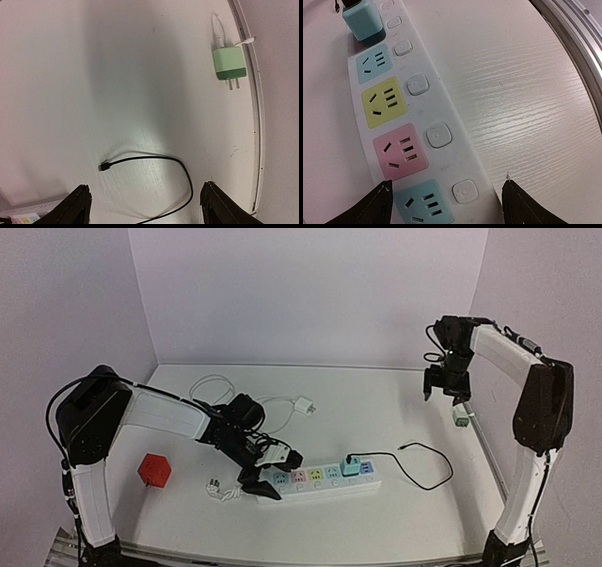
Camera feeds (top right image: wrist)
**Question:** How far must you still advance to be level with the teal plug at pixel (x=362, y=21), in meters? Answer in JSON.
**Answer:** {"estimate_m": 0.067}

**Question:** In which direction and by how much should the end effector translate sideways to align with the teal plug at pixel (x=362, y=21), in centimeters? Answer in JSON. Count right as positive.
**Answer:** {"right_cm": -7.3}

